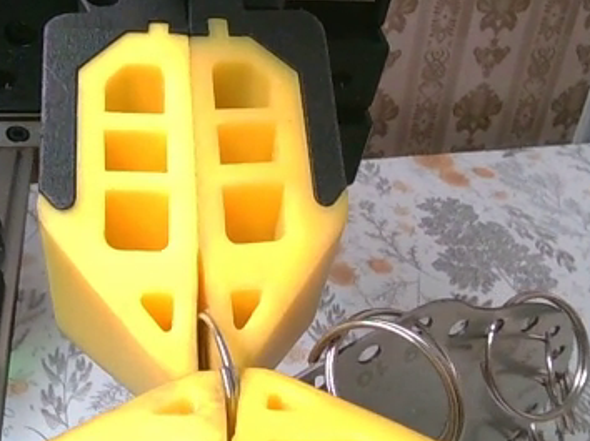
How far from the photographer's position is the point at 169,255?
100 mm

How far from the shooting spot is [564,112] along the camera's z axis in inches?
35.14

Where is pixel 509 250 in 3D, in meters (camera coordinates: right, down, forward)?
(0.198, 0.026, 0.639)

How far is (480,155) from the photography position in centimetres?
78.5

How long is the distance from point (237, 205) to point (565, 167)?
74.5cm

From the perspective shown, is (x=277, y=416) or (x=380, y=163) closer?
(x=277, y=416)

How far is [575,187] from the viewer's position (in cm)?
74.3

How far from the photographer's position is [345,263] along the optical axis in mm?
599

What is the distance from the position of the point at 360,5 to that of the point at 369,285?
439mm

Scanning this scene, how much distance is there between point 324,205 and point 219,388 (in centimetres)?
3.7

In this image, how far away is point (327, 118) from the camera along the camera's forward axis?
116 mm

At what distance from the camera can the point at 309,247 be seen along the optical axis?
0.107 meters

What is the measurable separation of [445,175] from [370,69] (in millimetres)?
595

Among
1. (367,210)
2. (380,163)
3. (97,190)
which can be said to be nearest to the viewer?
(97,190)

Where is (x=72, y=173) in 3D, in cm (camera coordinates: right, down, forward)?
(-3.6, -0.7, 10.2)

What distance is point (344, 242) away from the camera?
624 millimetres

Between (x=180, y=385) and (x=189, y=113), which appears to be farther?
(x=189, y=113)

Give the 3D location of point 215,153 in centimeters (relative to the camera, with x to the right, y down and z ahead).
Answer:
(-1.3, -1.1, 10.7)

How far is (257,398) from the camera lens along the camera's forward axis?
83 millimetres

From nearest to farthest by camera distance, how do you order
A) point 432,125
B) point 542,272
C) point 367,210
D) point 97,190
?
point 97,190
point 542,272
point 367,210
point 432,125

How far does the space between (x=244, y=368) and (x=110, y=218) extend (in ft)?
0.111

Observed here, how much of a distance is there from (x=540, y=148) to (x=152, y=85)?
768mm

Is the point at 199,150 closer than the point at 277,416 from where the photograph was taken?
No
